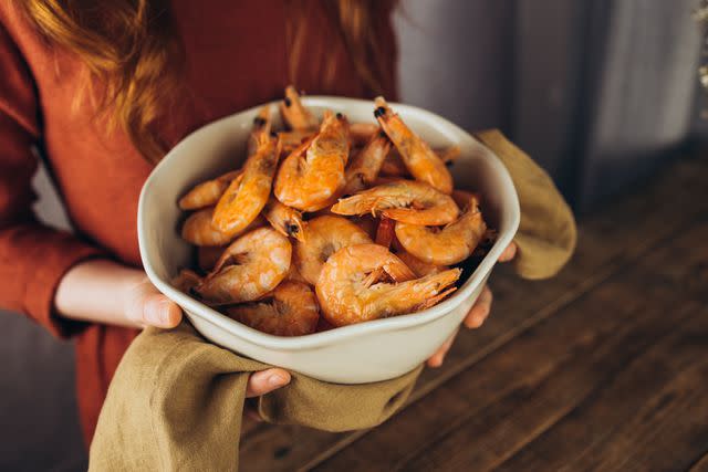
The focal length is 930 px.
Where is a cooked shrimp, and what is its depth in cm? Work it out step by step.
Position in the image: (379, 295)
Endpoints: (315, 286), (454, 286)
Size in pixels = 454 - 315 = 139 px
Actual size ≈ 8.4 cm
Depth = focal length · actual size / size in pixels = 930 · 8.4 / 139 = 56.2 cm
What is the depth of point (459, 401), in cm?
74.6
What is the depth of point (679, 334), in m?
0.801
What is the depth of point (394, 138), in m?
0.630
